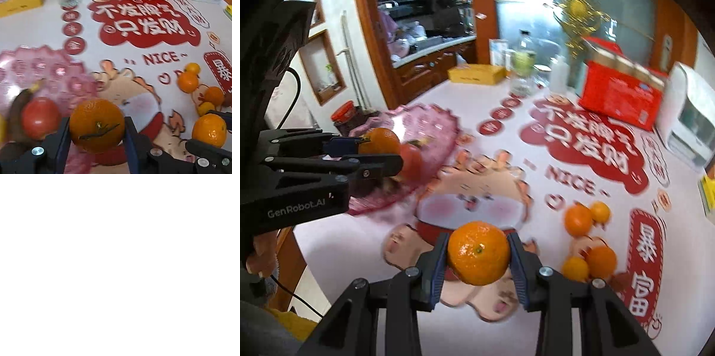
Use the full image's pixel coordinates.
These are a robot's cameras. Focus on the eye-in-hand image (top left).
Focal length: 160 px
What's nearer the camera in this picture, the orange tangerine at pixel (96, 126) or the white tablecloth at pixel (42, 26)?
Answer: the orange tangerine
What width must the gripper clear to close on the orange tangerine at pixel (96, 126)?
Answer: around 0.036 m
